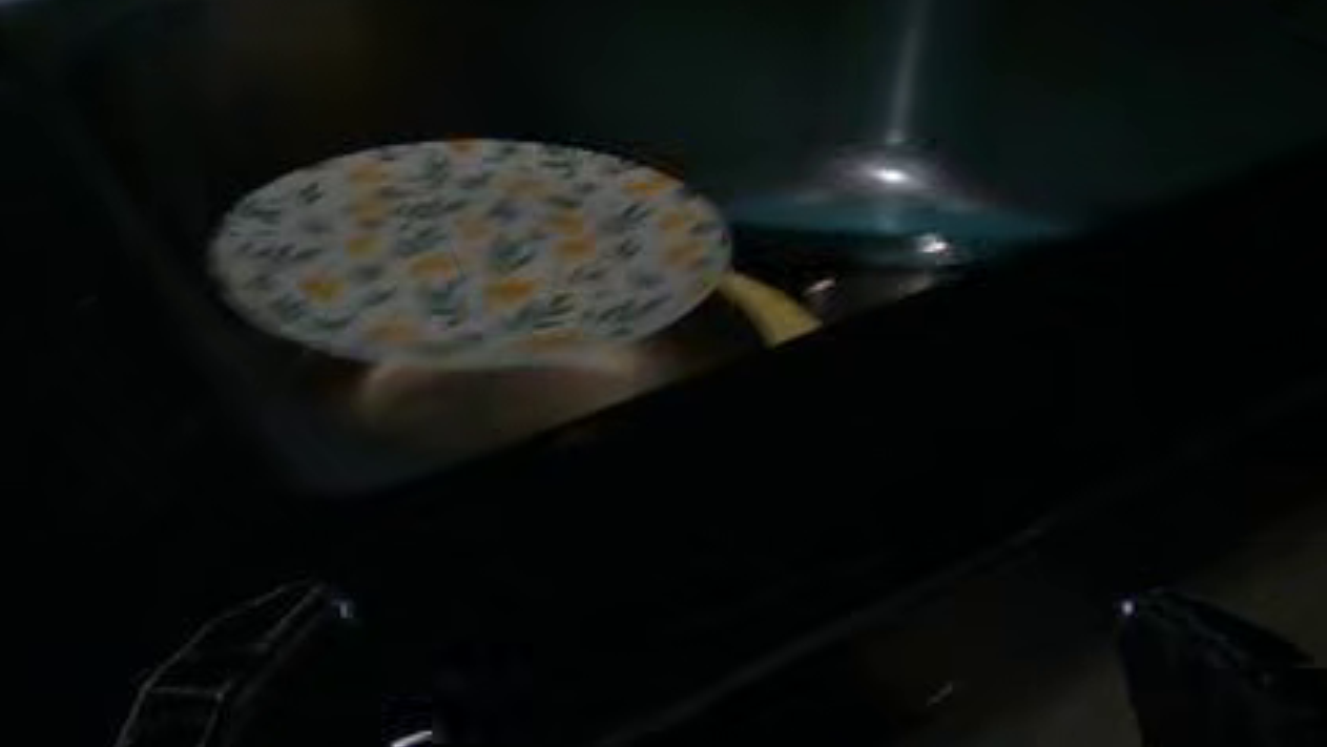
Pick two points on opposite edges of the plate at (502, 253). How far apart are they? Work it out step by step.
Real size ≈ 19.2 cm
Edges: (209, 253), (729, 253)
Apparent size = 729 - 209 = 520 px
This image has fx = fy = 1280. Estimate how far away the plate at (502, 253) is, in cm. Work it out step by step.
Depth = focal length · real size / apparent size = 1280 · 19.2 / 520 = 47.3 cm
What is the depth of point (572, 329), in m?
0.447
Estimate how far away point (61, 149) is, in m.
0.333
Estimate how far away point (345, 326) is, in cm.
43.4
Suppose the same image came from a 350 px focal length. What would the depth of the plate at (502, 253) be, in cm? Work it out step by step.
Depth = focal length · real size / apparent size = 350 · 19.2 / 520 = 12.9 cm
